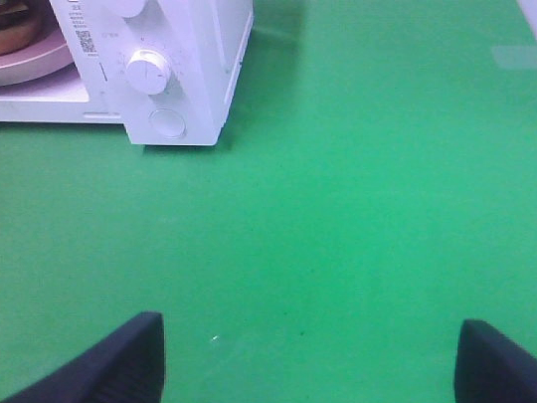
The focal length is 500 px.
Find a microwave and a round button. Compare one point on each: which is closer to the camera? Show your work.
Microwave: pixel (150, 67), depth ≈ 43.5 cm
Round button: pixel (166, 121), depth ≈ 49.7 cm
Comparison: 43.5 < 49.7
Closer: microwave
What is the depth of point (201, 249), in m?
0.446
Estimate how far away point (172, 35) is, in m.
0.429
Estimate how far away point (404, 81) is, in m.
0.615
